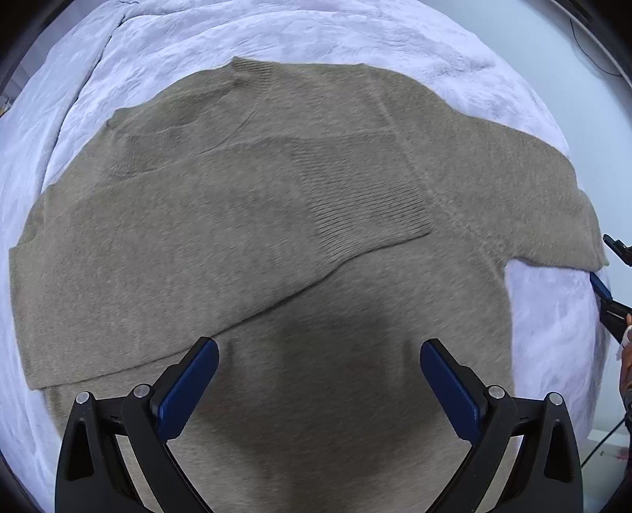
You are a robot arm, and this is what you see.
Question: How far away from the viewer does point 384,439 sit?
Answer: roughly 12.7 centimetres

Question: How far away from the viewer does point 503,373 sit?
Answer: roughly 13.3 centimetres

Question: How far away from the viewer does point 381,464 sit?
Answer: roughly 12.2 centimetres

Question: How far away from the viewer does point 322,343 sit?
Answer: roughly 13.5 centimetres

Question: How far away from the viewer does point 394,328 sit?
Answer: roughly 13.8 centimetres

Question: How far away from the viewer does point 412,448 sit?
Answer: roughly 12.6 centimetres

